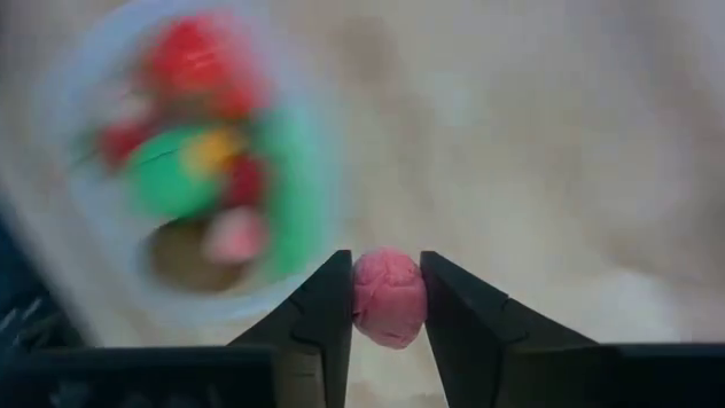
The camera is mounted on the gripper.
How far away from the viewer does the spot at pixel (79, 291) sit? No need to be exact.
33 cm.
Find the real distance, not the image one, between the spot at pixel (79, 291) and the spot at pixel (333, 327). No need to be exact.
37 cm.
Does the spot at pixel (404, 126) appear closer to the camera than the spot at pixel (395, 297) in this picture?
No.
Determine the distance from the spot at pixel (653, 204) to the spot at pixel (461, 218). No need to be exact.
9 cm.
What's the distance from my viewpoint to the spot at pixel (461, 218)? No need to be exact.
20 cm.
